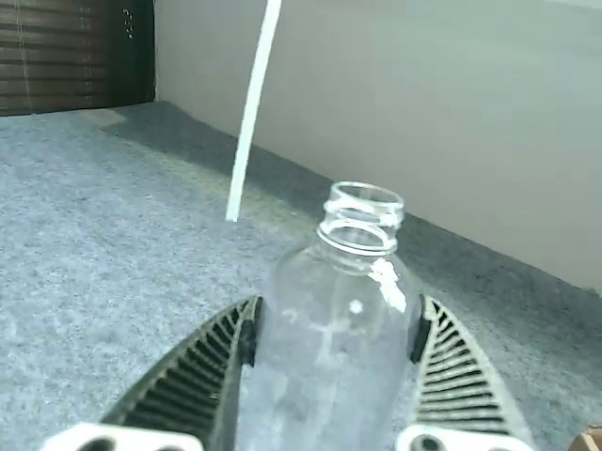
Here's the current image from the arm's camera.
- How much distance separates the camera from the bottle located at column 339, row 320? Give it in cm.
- Approximately 10.7 centimeters.
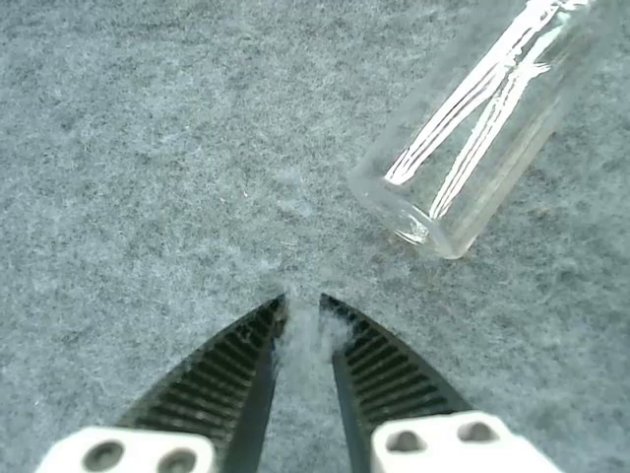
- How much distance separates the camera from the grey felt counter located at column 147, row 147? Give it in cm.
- Approximately 18.1 centimeters.
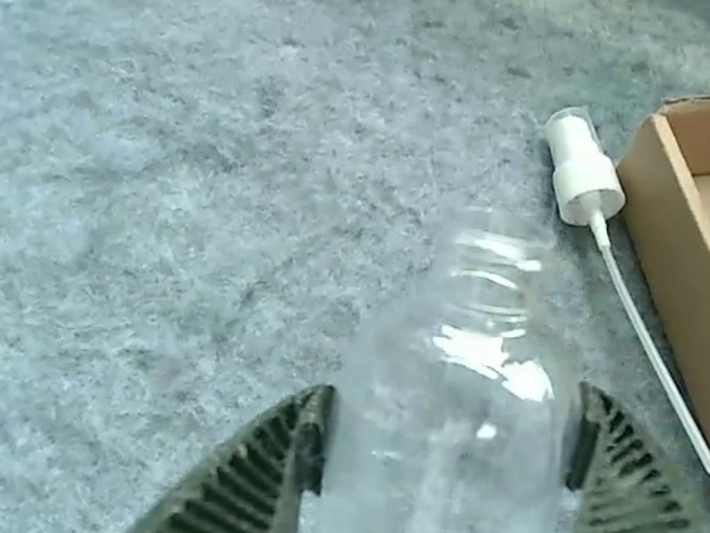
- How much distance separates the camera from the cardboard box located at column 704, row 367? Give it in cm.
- Approximately 19.8 centimeters.
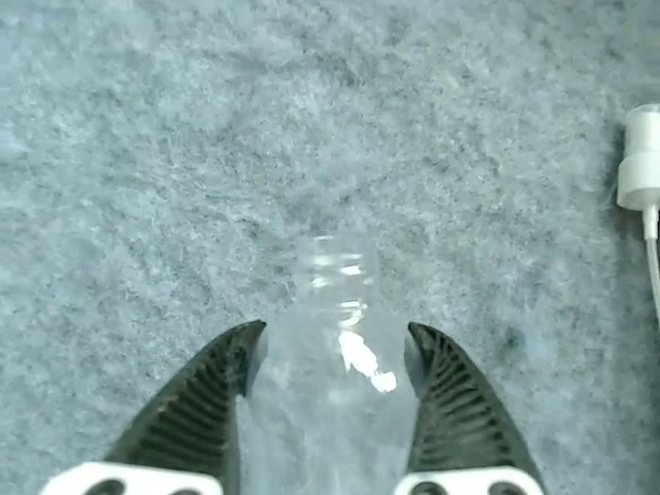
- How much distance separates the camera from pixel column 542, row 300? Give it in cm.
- Approximately 18.3 centimeters.
